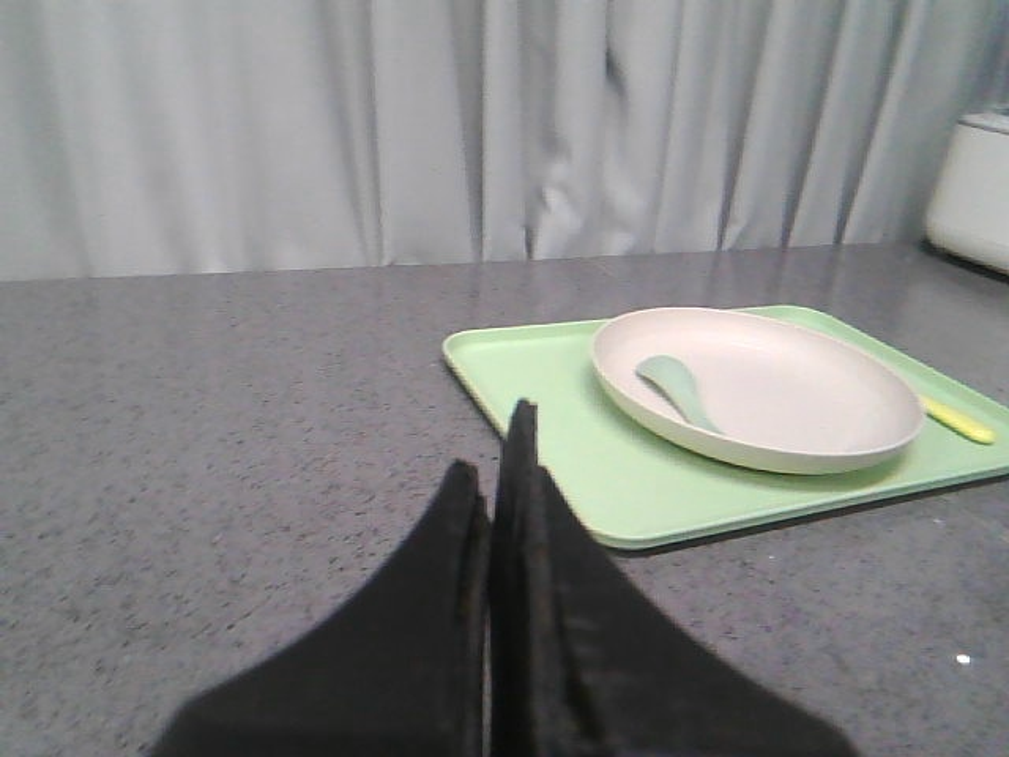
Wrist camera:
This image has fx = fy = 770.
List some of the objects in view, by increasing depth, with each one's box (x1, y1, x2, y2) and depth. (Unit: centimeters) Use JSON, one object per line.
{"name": "green cutting board", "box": [443, 306, 1009, 549], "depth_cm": 45.3}
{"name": "yellow knife", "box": [921, 396, 996, 445], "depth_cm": 56.0}
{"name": "white oval plate", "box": [593, 308, 924, 473], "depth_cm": 57.2}
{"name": "white curtain", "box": [0, 0, 1004, 279], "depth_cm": 66.1}

